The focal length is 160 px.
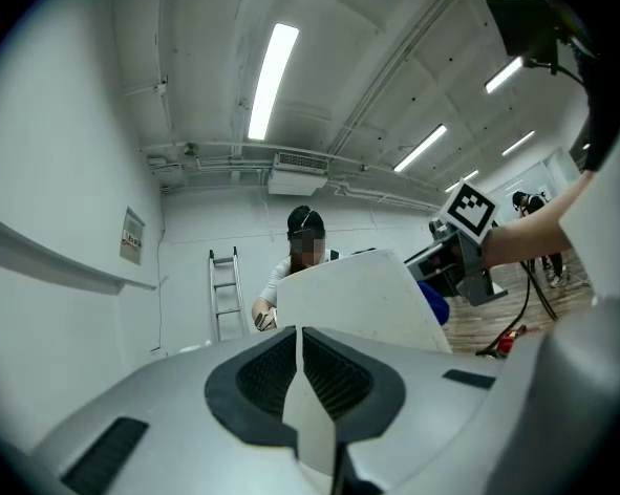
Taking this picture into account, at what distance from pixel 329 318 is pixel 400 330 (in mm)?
51

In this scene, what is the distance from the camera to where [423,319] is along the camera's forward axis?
101 millimetres

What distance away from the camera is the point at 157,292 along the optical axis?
1.567 metres

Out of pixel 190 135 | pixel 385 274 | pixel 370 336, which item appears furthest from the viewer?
pixel 190 135

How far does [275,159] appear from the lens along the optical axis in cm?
213.4

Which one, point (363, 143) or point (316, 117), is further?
point (363, 143)

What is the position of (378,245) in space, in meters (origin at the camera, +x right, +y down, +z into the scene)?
(1.577, -0.037, 3.530)

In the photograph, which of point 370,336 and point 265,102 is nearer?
point 370,336

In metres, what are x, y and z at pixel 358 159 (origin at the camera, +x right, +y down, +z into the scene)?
(1.101, -1.970, 3.252)

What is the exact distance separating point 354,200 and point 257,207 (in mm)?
2273

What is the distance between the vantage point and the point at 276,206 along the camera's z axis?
2786 mm

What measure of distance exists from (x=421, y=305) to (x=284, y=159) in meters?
2.458

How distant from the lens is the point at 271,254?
2.468 metres

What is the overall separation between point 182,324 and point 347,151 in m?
4.147

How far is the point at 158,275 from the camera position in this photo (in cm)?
165.4

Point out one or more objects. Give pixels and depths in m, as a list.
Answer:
- shade (355, 298): 0.109 m

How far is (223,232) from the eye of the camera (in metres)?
2.271

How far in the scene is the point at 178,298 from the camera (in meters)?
1.713
